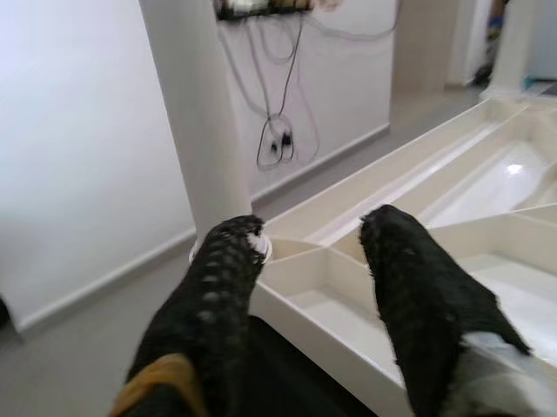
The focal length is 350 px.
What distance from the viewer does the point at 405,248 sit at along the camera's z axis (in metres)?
0.077

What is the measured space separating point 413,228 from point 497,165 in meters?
0.328

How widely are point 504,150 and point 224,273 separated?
0.405 meters

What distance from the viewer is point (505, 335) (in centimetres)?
6.4

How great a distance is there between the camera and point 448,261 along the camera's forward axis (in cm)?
7.4

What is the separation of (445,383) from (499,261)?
186mm

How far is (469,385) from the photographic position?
0.207 ft

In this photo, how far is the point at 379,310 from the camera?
8.4 centimetres

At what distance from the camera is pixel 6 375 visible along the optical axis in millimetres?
835

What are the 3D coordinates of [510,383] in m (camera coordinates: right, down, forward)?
(0.040, 0.031, 0.060)

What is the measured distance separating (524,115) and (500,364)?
0.417 meters

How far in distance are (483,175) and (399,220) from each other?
0.981ft

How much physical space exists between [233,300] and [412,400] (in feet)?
0.149

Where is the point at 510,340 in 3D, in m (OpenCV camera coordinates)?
(0.043, 0.025, 0.064)

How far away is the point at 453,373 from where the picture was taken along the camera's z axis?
0.066 m

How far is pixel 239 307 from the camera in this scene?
0.237ft

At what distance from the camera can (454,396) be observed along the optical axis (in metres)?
0.066

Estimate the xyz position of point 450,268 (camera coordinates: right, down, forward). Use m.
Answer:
(0.036, 0.013, 0.072)
